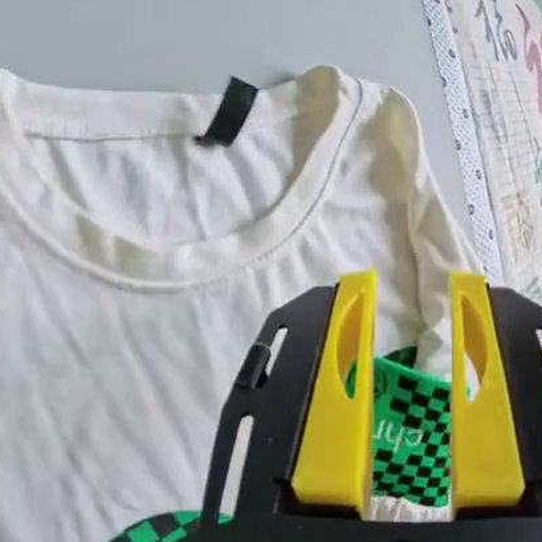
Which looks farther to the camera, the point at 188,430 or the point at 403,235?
the point at 403,235

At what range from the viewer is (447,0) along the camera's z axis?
0.269 meters

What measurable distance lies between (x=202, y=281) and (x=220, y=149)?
0.060 m

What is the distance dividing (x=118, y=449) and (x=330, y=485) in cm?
11.9

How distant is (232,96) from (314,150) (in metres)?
0.055

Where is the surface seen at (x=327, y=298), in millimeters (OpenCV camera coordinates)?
(16, 8, 107)

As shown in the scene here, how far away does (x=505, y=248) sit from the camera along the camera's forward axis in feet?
1.010

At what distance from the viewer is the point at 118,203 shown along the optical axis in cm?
15.1

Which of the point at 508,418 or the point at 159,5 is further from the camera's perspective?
the point at 159,5

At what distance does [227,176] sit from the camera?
17.3cm

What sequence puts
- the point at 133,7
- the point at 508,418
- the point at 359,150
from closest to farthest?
1. the point at 508,418
2. the point at 133,7
3. the point at 359,150

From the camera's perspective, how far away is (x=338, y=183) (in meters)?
0.203

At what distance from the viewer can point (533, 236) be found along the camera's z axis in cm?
34.1

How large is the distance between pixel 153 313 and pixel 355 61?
7.37 inches

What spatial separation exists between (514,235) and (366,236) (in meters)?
0.218

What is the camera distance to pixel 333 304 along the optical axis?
104 millimetres

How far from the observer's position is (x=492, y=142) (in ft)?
0.980

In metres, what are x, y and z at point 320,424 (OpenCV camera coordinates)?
(0.009, 0.032, 0.074)

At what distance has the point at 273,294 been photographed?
184 millimetres

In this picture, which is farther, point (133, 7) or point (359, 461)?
point (133, 7)

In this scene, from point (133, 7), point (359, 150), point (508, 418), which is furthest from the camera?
point (359, 150)

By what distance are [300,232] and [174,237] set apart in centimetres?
6.3

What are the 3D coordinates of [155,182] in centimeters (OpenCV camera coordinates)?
(-5.1, -3.6, 15.8)
